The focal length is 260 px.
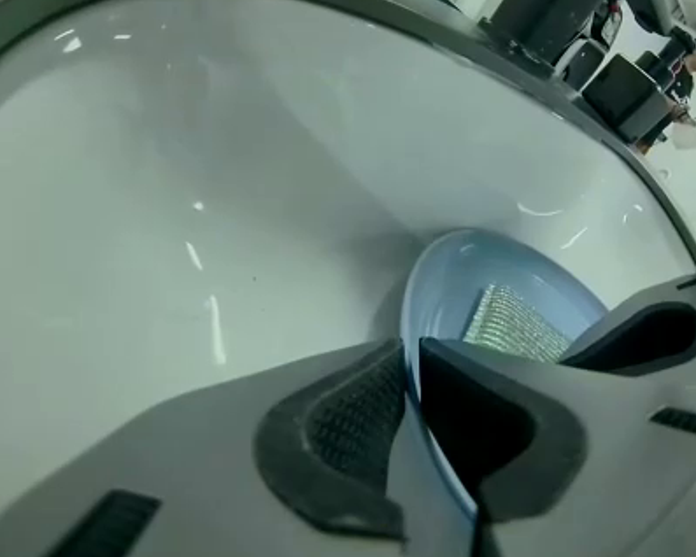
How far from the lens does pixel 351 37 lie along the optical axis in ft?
0.272

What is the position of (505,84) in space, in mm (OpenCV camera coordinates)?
(84, -104, 102)

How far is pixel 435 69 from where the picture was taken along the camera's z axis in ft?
0.315

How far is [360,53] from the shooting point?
8.9cm

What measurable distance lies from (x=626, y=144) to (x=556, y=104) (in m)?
0.153

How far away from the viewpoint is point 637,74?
10.7cm

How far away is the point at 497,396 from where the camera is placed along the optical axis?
69 mm

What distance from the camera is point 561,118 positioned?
12.2 centimetres

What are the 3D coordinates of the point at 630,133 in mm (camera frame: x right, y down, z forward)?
(285, -133, 146)

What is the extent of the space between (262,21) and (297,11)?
14 millimetres

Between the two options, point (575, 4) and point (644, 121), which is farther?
point (644, 121)

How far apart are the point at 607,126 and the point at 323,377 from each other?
0.298m

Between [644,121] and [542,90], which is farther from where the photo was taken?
[644,121]

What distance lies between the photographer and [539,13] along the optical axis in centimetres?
7.7

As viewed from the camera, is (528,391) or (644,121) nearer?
(528,391)

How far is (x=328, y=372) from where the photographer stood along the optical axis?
90mm

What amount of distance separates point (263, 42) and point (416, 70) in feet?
0.232
